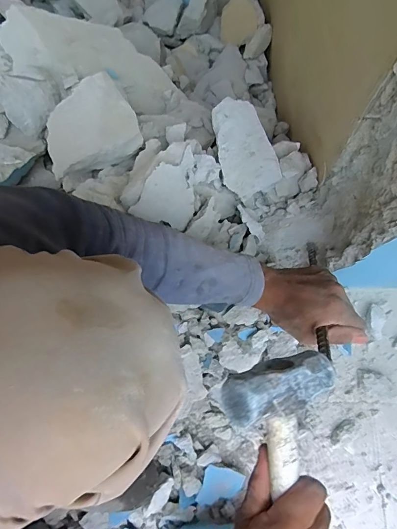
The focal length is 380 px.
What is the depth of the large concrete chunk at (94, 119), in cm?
61.3
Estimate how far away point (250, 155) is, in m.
0.600
